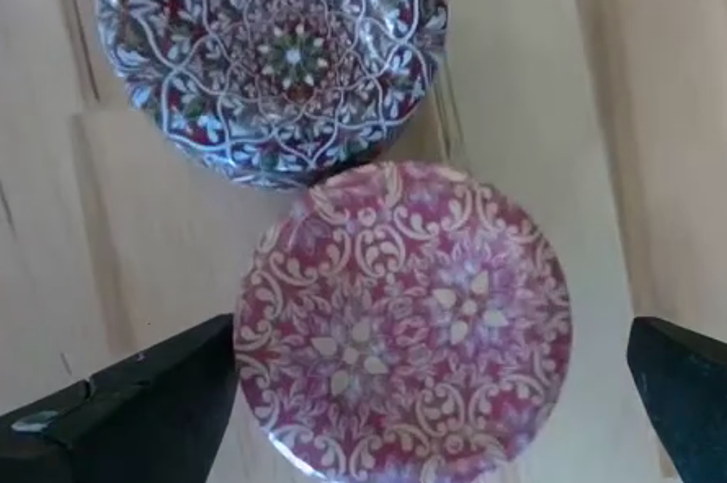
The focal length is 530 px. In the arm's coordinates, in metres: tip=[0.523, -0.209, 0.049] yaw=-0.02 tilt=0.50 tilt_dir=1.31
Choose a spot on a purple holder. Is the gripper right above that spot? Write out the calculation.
Purple holder: at (404, 332)
Where the gripper would land: (438, 349)
Offset right in the image ≈ -0.010 m
Offset up in the image ≈ 0.004 m
Image right, in the arm's axes = (cos(yaw), sin(yaw)) = (cos(-0.02), sin(-0.02)) = (1.000, -0.020)
Image up, in the arm's axes = (-sin(yaw), cos(yaw)) = (0.020, 1.000)
Move = offset right × image right + offset up × image up = -0.010 × (1.000, -0.020) + 0.004 × (0.020, 1.000) = (-0.010, 0.004) m
Target = tip + move = (0.523, -0.209) + (-0.010, 0.004) = (0.513, -0.205) m
Length of the move = √((-0.010)² + 0.004²) = 0.011 m
Lined up (within 0.02 m)? 0.011 < 0.02, so yes
